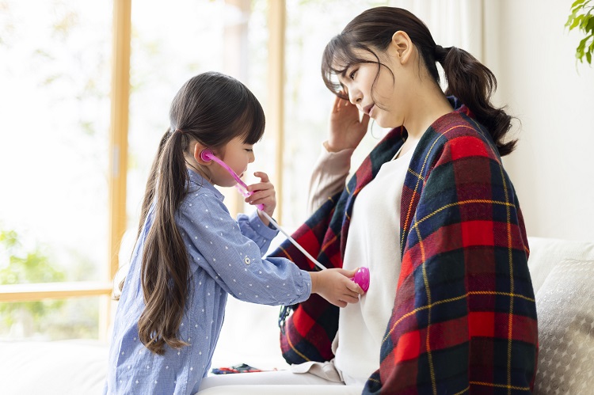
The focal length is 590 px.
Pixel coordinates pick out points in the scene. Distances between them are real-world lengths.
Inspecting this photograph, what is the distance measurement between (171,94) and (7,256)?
1.11m

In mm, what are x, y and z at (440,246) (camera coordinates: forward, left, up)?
(1073, -260, -89)

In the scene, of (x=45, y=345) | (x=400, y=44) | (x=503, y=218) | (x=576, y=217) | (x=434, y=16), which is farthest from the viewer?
(x=434, y=16)

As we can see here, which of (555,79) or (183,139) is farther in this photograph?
(555,79)

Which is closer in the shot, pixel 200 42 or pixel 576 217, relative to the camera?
pixel 576 217

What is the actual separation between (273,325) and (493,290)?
1170 mm

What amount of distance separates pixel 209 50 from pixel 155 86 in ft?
1.25

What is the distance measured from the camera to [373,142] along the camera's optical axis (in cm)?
336

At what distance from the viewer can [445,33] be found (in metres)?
2.79

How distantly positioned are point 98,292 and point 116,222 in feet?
1.17

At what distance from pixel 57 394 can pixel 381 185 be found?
38.1 inches

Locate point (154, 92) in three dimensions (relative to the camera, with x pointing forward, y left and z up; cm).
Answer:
(300, 72, 53)

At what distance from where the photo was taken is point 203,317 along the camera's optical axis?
4.07 feet

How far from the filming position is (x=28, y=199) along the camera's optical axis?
2.68 m

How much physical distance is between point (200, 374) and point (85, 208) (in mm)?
1835

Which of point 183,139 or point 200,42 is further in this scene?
point 200,42

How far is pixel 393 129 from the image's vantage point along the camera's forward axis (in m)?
1.57

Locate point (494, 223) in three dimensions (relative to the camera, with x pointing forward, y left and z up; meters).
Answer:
(1.10, -0.37, -0.05)

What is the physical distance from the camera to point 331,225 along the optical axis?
61.7 inches

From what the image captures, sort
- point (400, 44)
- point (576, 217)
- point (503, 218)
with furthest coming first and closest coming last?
point (576, 217), point (400, 44), point (503, 218)

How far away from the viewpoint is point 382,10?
1.39 m

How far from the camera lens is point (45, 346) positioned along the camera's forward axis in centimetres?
173

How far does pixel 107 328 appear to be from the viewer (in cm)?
288
